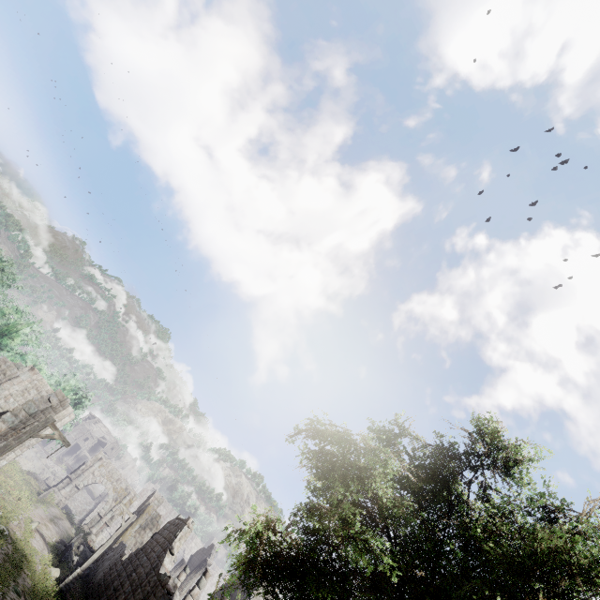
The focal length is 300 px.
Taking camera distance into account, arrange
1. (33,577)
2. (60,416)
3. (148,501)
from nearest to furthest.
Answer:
(33,577) < (60,416) < (148,501)

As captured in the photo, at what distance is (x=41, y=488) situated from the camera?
34.6 metres

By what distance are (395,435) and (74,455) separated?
79.9 meters

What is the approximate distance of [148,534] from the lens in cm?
3016

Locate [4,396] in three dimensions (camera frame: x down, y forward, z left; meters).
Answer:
(8.02, 25.05, 24.69)

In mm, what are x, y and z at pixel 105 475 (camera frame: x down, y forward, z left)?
(21918, 37406, 24256)

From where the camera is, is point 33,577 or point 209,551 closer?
point 33,577

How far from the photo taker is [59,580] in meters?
19.0

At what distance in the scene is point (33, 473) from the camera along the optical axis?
34.9m

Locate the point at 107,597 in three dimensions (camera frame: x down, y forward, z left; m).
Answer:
(18.11, 18.25, 11.72)

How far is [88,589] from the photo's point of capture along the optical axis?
21750mm

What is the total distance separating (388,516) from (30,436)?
13.9 metres

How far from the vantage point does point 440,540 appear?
29.3 ft

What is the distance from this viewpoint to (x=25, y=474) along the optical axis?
31844 millimetres

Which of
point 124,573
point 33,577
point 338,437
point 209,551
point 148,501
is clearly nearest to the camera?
point 338,437

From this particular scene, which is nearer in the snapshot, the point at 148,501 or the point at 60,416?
the point at 60,416

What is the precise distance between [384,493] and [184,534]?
57.7ft

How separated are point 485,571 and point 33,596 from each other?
65.8 ft

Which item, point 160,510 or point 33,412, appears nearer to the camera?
point 33,412

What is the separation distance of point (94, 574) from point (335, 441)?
28.9 m

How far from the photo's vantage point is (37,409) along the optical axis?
56.4 ft

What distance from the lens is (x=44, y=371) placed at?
3675 cm

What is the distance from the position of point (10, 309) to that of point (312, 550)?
39.0 m
